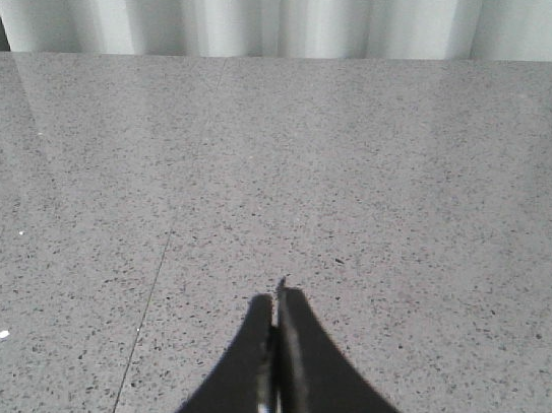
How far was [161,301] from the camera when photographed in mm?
317

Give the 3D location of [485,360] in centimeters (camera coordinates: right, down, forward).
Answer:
(11.7, 8.6, 28.7)

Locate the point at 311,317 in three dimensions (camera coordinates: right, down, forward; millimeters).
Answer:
(7, 22, 100)

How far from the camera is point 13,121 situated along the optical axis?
496mm

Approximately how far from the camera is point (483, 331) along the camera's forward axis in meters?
0.302

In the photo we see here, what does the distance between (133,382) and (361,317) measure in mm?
136

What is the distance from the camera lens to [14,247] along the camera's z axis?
356 millimetres

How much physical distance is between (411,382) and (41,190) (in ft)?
1.031

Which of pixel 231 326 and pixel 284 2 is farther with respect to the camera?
pixel 284 2

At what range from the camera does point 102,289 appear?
32.5cm

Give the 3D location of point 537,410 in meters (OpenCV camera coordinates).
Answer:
(0.134, 0.105, 0.264)

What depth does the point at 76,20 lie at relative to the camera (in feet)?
2.072

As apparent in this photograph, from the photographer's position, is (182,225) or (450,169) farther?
(450,169)

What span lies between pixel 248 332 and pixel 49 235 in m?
0.315

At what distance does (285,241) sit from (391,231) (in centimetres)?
7.9

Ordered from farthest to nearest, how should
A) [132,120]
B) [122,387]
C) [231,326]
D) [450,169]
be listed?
[132,120], [450,169], [231,326], [122,387]

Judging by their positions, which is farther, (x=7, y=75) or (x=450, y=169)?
(x=7, y=75)

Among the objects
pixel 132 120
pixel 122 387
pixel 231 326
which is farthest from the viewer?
pixel 132 120

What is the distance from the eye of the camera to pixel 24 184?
414mm

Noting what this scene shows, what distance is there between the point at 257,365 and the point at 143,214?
31.8 centimetres

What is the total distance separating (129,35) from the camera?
1.996ft

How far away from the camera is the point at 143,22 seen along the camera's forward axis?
0.607 m

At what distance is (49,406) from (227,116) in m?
0.320
